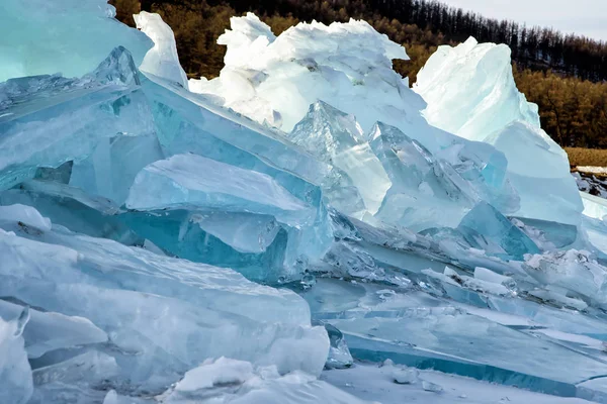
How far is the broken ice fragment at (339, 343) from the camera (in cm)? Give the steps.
Endpoints: (329, 323), (330, 368)
Real span ~ 17.4 cm
Span in the image = sqrt((330 - 329)**2 + (368 - 323)**2) = 45 px
Focal length ~ 1560 px
Distance from the camera = focal length * real span / span in the image = 1560 * 17.4 / 45 = 603.2 cm
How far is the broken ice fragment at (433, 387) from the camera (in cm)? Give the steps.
Endpoints: (421, 384), (443, 390)
Real span ~ 8.4 cm
Span in the image = sqrt((443 - 421)**2 + (390 - 384)**2) = 23 px
Distance from the camera = focal length * real span / span in the image = 1560 * 8.4 / 23 = 569.7 cm
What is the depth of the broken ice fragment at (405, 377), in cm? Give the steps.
Endpoints: (391, 376), (418, 376)
Real span ~ 10.2 cm
Span in the image = 418 - 391 = 27 px
Distance from the camera = focal length * real span / span in the image = 1560 * 10.2 / 27 = 589.3 cm
